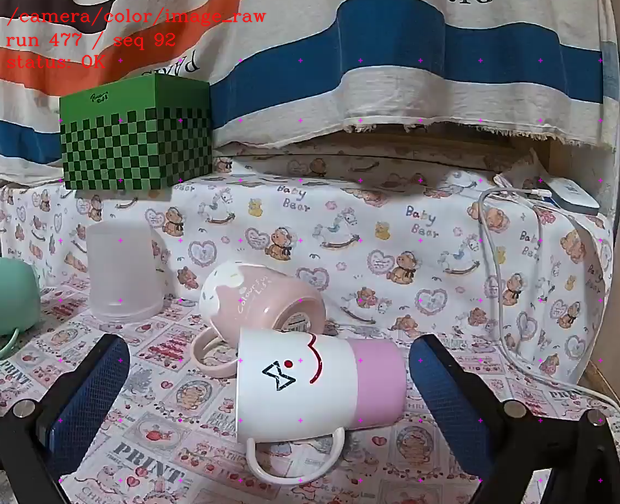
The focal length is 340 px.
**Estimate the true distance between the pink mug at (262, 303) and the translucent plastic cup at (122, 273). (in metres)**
0.190 metres

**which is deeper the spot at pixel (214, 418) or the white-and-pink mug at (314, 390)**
the spot at pixel (214, 418)

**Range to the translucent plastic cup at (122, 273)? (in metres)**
0.336 metres

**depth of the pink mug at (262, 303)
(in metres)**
0.257 metres

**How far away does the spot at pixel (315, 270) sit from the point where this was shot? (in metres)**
0.360 metres

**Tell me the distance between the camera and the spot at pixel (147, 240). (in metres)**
0.349 metres

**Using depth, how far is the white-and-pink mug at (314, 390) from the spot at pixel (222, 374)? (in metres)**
0.119 metres

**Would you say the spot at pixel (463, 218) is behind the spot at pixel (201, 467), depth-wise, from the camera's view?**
yes

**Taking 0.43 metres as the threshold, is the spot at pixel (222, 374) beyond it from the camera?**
no

